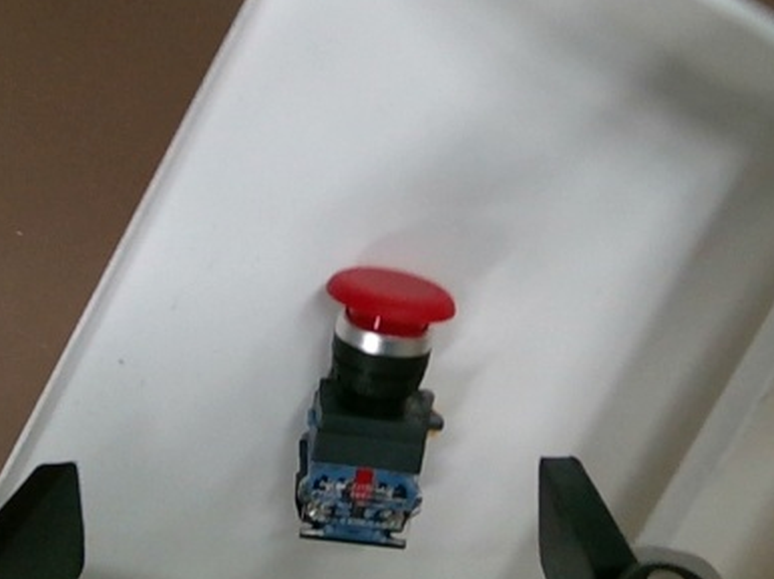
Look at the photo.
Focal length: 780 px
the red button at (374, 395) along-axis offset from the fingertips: 6.9 centimeters
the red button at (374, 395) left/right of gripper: right
